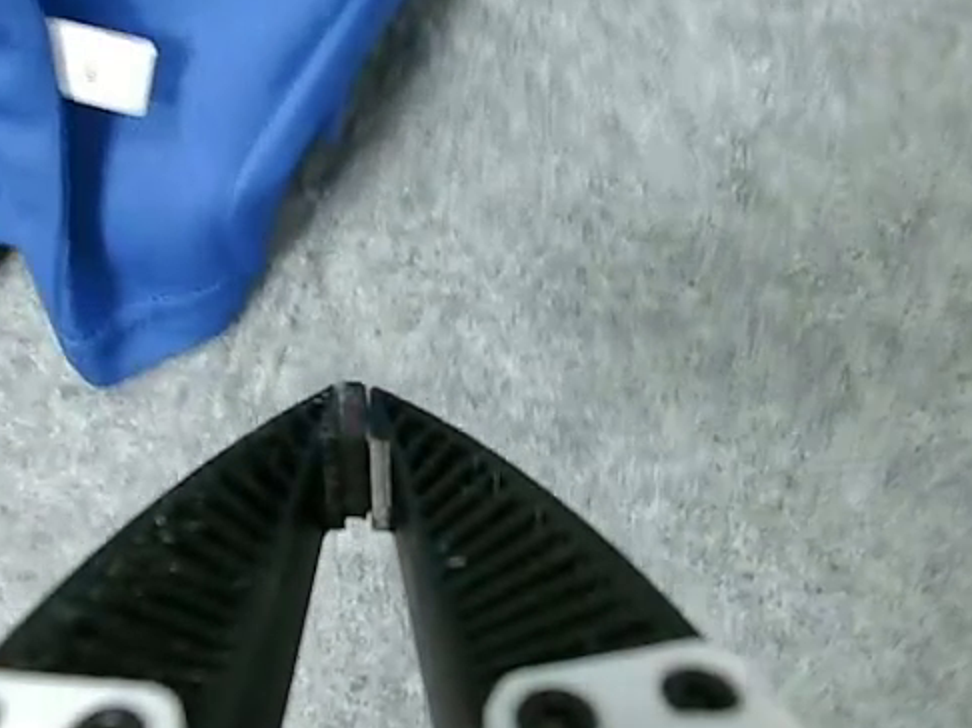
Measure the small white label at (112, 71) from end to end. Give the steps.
Real span: about 1.8 cm
Edges: (52, 57), (151, 81)
Span in the image = sqrt((151 - 52)^2 + (81 - 57)^2) = 102 px
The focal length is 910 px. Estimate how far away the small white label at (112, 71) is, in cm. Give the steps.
Depth = focal length * real span / span in the image = 910 * 1.8 / 102 = 16.1 cm
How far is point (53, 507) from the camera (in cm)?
21.1
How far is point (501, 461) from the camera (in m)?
0.113
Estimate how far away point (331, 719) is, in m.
0.207
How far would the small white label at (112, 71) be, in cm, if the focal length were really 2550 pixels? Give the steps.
Depth = focal length * real span / span in the image = 2550 * 1.8 / 102 = 45.0 cm
